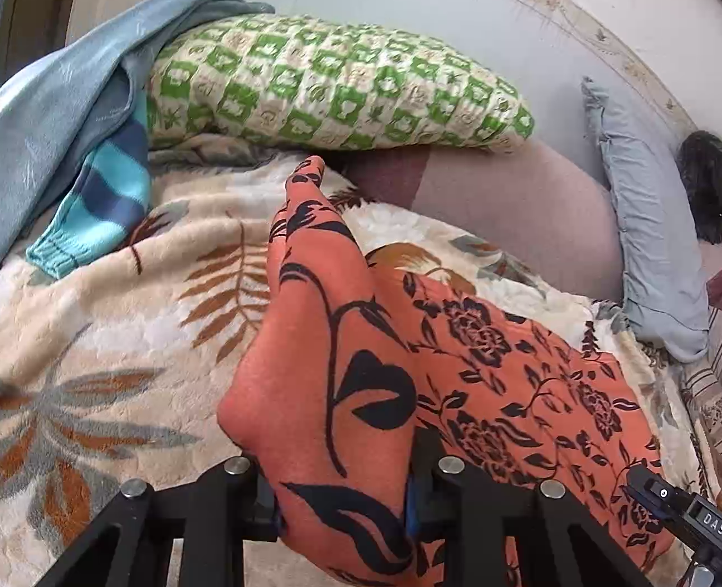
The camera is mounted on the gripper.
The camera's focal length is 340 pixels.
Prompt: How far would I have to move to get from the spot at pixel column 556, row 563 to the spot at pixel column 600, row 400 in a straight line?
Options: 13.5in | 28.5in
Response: 13.5in

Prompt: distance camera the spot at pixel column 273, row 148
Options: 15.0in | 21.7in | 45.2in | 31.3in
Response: 15.0in

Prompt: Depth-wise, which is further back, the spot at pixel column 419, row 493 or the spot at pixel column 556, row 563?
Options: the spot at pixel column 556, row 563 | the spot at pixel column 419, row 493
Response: the spot at pixel column 419, row 493

